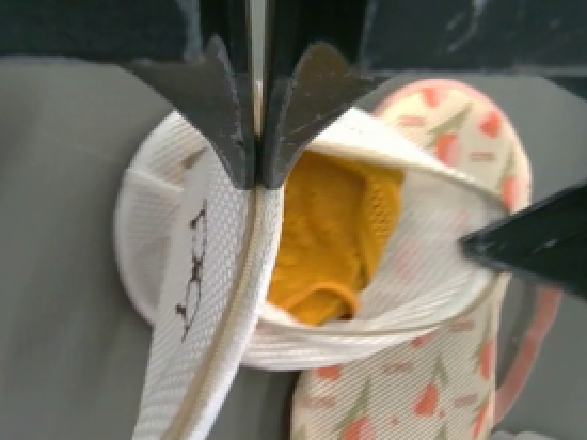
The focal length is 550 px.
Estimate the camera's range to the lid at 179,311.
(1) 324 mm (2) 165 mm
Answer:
2
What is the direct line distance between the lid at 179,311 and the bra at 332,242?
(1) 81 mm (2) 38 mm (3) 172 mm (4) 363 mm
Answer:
3
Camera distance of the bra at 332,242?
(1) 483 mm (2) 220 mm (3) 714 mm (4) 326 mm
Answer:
4
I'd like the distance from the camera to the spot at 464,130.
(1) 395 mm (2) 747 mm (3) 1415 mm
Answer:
1
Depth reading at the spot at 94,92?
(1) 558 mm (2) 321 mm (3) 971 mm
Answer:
2
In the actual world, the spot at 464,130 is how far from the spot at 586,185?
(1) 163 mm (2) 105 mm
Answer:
2
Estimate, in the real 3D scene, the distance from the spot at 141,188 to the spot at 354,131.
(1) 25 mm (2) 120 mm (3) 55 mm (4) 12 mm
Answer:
2
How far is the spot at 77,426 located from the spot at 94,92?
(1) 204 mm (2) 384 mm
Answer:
1
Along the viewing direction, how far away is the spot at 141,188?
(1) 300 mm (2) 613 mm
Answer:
1
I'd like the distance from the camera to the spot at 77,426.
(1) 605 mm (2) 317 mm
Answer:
2
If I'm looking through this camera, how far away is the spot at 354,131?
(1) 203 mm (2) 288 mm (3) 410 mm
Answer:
2
